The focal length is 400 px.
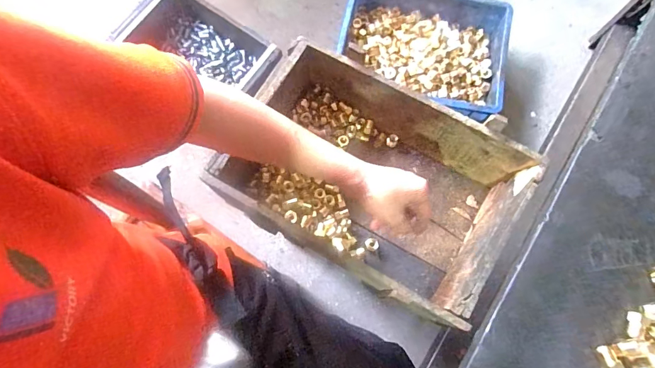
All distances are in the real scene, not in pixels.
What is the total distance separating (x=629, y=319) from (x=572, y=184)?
137 mm

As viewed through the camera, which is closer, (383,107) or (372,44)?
(383,107)

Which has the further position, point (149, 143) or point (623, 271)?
point (623, 271)

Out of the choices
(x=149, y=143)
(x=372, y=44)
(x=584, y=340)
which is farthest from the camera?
(x=372, y=44)

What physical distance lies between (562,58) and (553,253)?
94.1 centimetres

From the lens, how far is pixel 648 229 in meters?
0.404

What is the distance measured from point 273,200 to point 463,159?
284 millimetres

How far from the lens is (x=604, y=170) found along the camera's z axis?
427 millimetres

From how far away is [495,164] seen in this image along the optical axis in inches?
21.73

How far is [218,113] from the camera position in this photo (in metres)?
0.373

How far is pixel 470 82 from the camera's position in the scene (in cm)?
101.1

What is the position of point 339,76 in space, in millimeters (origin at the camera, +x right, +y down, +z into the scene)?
(16, -150, 562)

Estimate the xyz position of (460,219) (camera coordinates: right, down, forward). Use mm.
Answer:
(203, 54, 615)

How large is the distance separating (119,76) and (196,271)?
0.926 feet

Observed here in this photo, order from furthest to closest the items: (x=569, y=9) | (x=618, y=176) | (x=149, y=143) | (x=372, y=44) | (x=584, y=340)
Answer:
(x=569, y=9), (x=372, y=44), (x=618, y=176), (x=584, y=340), (x=149, y=143)

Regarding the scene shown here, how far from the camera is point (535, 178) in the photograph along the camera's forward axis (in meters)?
0.486

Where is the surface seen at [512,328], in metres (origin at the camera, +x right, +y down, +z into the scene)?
(0.176, 0.138, 0.384)

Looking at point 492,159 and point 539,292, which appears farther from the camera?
point 492,159

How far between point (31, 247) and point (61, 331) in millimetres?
43

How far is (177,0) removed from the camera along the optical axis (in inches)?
39.73

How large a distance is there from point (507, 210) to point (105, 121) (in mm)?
426

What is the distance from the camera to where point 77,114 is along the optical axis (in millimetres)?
221

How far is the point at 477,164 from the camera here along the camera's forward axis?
581 millimetres
